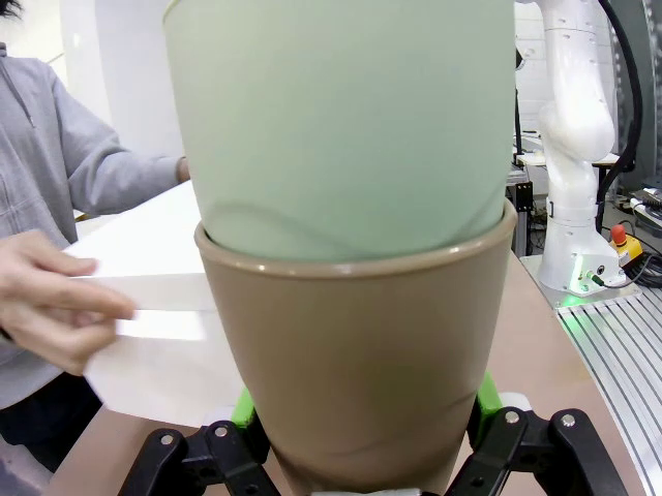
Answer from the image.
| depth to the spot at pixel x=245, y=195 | 2.7 inches. |
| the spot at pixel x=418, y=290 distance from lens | 2.8 inches. |
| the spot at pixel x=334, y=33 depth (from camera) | 2.1 inches. |
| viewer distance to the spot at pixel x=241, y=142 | 2.5 inches. |
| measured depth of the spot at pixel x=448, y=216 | 2.7 inches. |
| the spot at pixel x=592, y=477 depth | 2.4 inches. |
